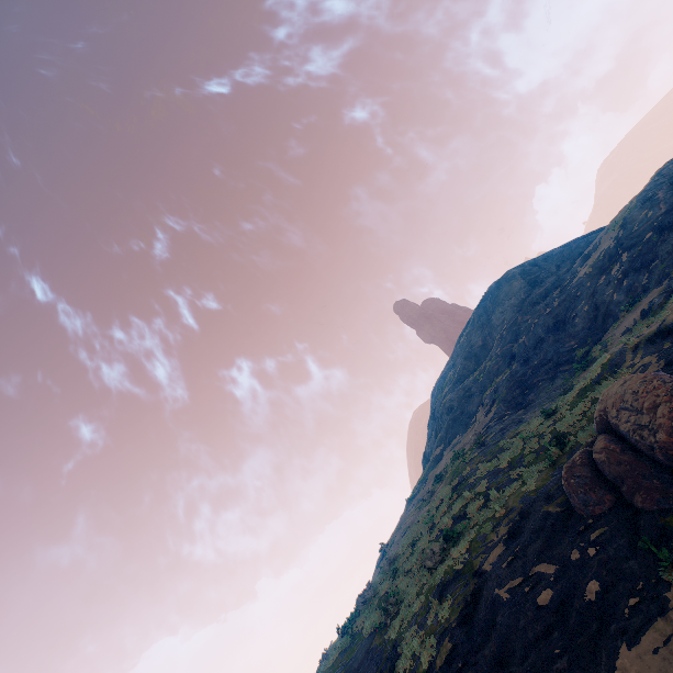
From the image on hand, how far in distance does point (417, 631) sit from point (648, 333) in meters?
14.6

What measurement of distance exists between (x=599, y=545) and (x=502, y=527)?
3.68 meters

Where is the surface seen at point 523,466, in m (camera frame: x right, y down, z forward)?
(8.24, 5.71, 15.44)

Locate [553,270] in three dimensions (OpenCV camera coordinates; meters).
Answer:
(23.90, -7.15, 38.57)

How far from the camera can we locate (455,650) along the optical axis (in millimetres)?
9333

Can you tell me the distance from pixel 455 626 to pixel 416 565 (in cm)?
617

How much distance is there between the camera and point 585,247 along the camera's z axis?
37688 mm

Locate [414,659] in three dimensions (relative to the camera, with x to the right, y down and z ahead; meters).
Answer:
(2.38, 9.76, 10.58)

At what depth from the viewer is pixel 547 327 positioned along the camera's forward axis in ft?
97.4

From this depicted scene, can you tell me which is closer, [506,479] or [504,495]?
[504,495]

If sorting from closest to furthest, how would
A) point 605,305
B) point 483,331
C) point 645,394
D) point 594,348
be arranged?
1. point 645,394
2. point 594,348
3. point 605,305
4. point 483,331

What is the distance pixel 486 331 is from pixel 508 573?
120 ft

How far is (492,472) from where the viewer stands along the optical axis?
17140 mm

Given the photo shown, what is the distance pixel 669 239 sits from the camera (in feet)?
70.8

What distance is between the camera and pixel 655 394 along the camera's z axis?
29.5ft

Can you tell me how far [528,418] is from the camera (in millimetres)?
21712

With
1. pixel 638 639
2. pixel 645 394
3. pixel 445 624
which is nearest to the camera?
pixel 638 639

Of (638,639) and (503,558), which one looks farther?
(503,558)

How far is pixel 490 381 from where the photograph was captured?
34058mm

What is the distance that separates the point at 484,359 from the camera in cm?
4101

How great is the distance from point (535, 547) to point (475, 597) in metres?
2.25

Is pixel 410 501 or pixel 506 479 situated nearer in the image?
pixel 506 479

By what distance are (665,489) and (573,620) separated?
3.71 metres
